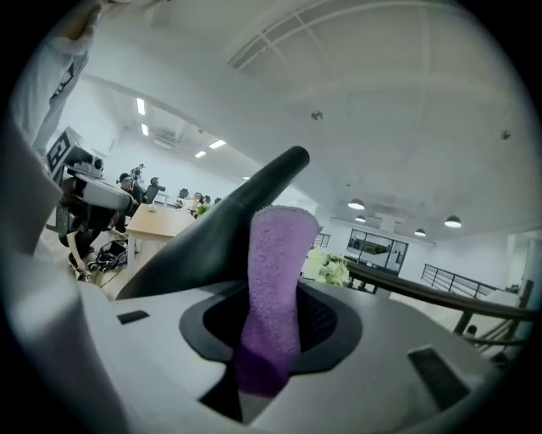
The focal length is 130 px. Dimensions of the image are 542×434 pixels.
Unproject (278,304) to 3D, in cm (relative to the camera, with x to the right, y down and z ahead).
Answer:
(0.4, 6.5, 7.9)

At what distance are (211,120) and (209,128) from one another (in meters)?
0.134

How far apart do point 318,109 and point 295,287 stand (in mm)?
2926

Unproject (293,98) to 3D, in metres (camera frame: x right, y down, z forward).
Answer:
(0.390, -2.138, 1.881)

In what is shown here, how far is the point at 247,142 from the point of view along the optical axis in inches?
90.32

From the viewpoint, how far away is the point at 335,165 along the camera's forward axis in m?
3.329

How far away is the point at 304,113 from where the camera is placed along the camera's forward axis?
84.32 inches

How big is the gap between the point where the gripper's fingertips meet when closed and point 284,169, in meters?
0.133

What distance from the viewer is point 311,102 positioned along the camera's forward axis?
6.112ft

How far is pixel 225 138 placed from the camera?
6.694 ft

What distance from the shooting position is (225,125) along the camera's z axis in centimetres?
188.0

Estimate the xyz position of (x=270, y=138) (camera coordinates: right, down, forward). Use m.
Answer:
(-0.040, -1.564, 2.434)

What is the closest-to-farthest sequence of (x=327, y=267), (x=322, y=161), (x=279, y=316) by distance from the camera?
(x=279, y=316) → (x=327, y=267) → (x=322, y=161)

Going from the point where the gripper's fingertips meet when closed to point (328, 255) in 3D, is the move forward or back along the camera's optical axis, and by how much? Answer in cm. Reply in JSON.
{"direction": "forward", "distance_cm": 26.4}

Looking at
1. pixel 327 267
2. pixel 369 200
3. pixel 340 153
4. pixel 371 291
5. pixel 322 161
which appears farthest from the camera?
pixel 371 291

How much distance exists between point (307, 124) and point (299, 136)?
0.325 m

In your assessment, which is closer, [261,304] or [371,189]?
[261,304]

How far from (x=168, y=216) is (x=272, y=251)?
6.088ft

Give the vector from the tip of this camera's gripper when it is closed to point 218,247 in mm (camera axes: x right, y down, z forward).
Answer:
(-42, -23, 1)

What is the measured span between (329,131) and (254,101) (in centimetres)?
167.6

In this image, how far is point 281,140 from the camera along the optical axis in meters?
2.542

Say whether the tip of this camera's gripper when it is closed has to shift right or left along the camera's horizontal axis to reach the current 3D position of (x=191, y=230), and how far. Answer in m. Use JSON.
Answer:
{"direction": "left", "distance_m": 0.071}

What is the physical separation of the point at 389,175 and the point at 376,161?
63.3 cm

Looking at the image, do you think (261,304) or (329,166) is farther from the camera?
(329,166)

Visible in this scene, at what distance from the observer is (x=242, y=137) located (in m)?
2.177

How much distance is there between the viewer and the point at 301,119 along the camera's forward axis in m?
2.325

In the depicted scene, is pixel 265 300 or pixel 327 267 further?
pixel 327 267
